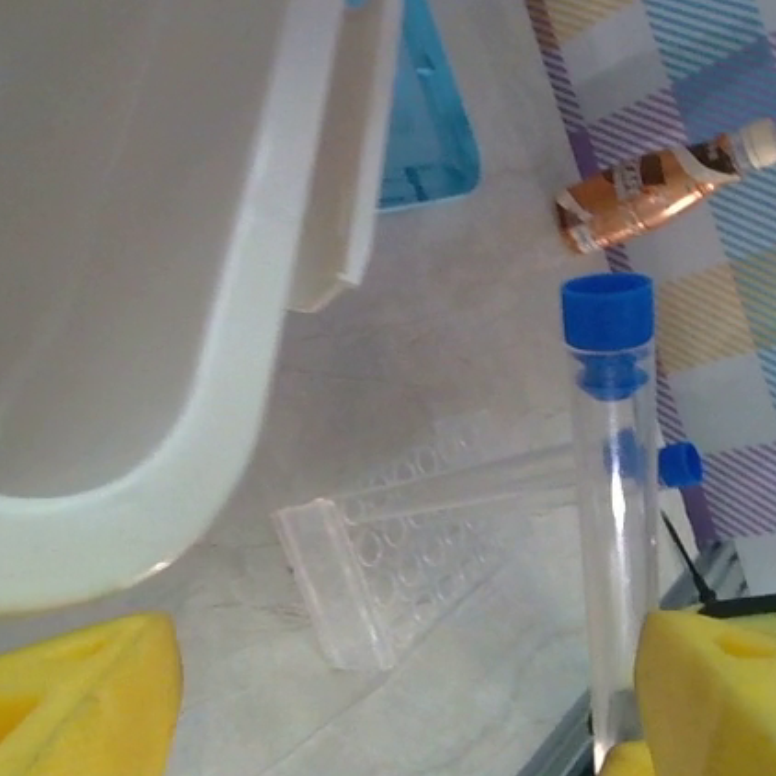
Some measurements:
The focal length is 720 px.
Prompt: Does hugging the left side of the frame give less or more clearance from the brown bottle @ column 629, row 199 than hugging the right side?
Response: More.

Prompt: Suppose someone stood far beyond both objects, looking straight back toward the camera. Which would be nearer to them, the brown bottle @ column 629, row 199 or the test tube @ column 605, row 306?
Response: The brown bottle.

